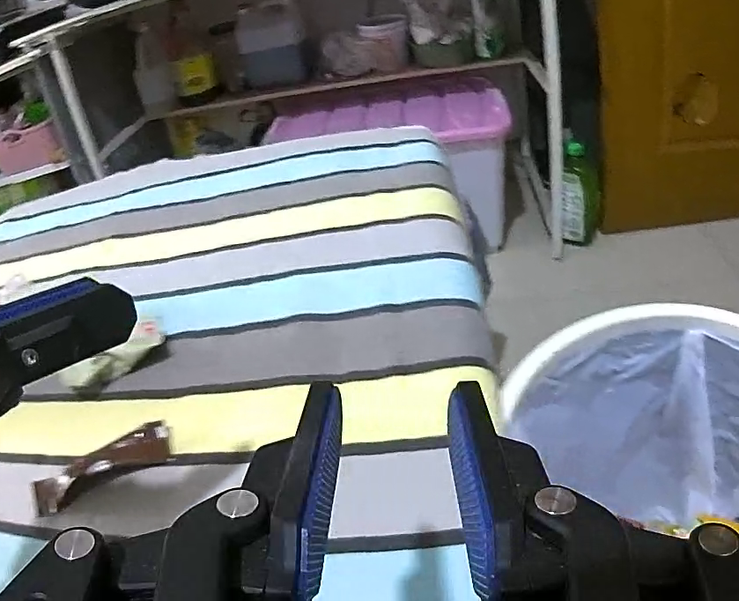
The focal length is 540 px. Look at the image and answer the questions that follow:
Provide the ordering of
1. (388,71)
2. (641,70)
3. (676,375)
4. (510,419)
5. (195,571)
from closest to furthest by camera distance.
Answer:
1. (195,571)
2. (510,419)
3. (676,375)
4. (641,70)
5. (388,71)

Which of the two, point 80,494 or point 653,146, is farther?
point 653,146

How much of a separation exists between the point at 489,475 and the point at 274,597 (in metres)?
0.041

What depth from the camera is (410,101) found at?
1.191 m

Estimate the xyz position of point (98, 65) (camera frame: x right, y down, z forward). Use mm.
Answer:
(-665, -555, 1105)

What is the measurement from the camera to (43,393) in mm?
327

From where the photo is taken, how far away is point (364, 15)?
126.2 cm

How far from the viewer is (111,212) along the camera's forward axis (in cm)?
53.3

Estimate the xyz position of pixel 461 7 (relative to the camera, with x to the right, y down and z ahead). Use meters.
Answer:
(0.207, -0.667, 1.097)

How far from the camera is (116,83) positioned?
3.900ft

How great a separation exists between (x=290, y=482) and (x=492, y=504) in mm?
33

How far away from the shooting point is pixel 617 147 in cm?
106.1

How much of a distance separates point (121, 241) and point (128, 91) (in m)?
0.979

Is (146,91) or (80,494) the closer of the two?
(80,494)

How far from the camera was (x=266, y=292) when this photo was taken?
373 millimetres

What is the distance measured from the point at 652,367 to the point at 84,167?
1178mm

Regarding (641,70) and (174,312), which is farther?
(641,70)

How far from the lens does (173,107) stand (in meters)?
1.281

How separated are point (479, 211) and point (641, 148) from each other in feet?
1.308

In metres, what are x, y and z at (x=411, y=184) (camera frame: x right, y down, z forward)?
(0.036, -0.099, 0.458)

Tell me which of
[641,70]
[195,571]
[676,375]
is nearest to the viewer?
[195,571]

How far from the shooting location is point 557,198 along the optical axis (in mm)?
1081

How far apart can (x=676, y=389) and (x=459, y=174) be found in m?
0.799
